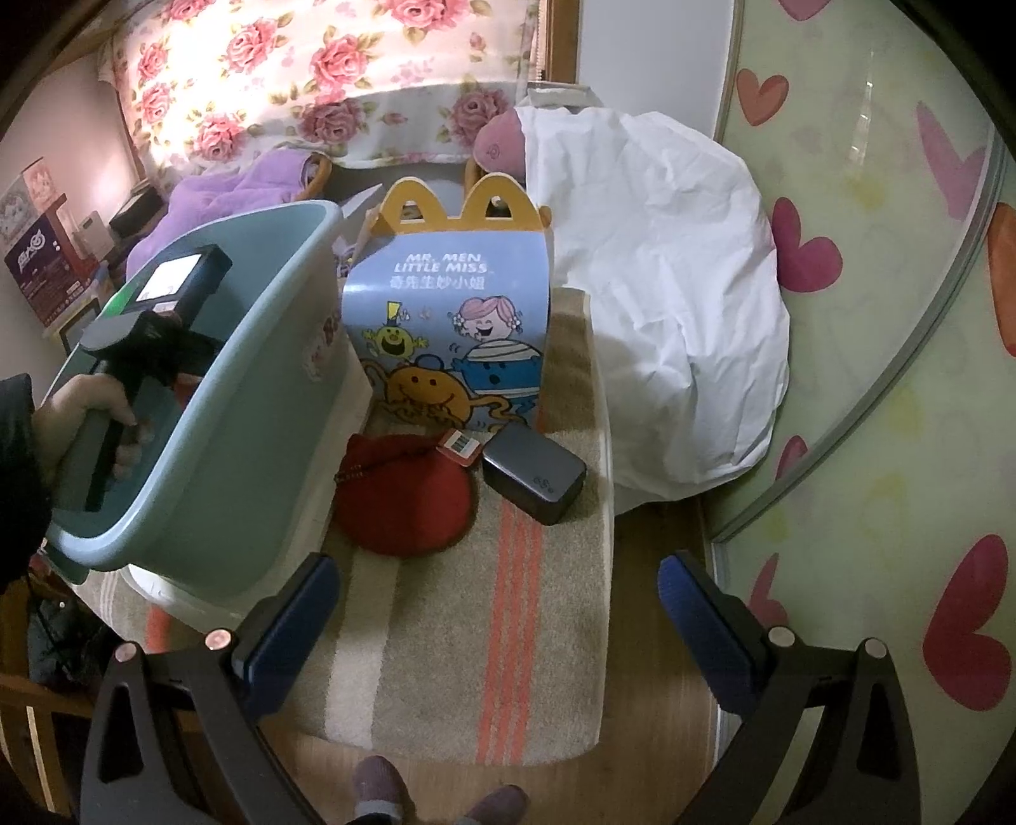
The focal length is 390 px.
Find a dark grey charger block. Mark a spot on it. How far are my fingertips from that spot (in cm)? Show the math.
Where the fingertips would meet: pixel (504, 547), depth ≈ 12.9 cm
Dark grey charger block: pixel (532, 473), depth ≈ 25.8 cm
Forward = object depth − fingertip depth = 25.8 − 12.9 = 12.9 cm
Right of the fingertips ≈ 2.0 cm
Down from the fingertips ≈ -1.5 cm
Distance = √(forward² + right² + down²) = √(12.9² + 2.0² + (-1.5)²) = 13.1 cm
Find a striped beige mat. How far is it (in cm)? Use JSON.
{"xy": [484, 635], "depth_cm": 23.0}
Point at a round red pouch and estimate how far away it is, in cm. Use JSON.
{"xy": [406, 502], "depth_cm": 26.5}
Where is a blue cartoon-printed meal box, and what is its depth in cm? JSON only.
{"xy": [454, 317], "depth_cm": 22.3}
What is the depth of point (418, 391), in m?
0.284
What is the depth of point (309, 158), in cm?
68.4
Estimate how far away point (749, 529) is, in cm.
72.2
